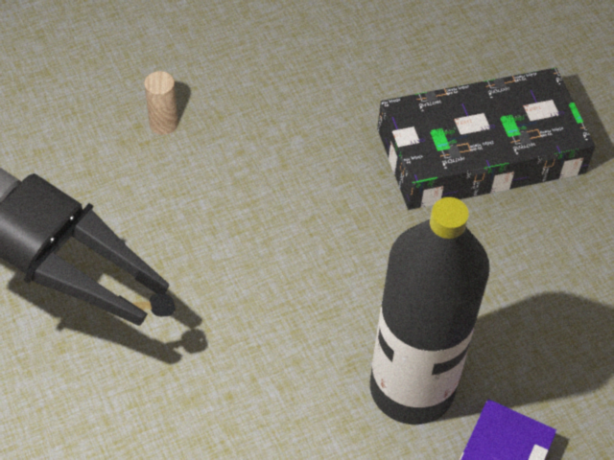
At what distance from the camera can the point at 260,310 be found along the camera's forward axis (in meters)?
1.32

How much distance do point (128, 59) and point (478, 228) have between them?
47.0cm

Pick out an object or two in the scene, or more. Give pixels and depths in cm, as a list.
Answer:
- box (484, 137): 139.2 cm
- bottle (428, 315): 107.3 cm

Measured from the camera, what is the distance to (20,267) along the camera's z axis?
115.8cm

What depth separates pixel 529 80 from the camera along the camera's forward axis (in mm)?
1441

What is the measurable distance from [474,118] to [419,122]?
0.204 feet

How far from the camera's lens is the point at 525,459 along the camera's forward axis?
47.48 inches

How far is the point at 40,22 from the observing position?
5.051 ft

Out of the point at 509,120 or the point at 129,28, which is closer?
the point at 509,120

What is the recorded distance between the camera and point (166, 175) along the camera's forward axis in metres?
1.42

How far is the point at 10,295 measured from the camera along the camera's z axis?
132.2 centimetres

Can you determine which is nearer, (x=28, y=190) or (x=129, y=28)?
(x=28, y=190)

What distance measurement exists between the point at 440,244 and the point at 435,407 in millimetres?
255

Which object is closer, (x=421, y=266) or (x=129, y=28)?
(x=421, y=266)

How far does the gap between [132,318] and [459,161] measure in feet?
1.38

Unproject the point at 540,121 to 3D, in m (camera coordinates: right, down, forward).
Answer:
(0.262, -0.122, 1.407)

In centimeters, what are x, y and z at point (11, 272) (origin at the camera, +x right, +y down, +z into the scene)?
(-31.6, 4.6, 133.8)

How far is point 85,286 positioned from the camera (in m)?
1.16
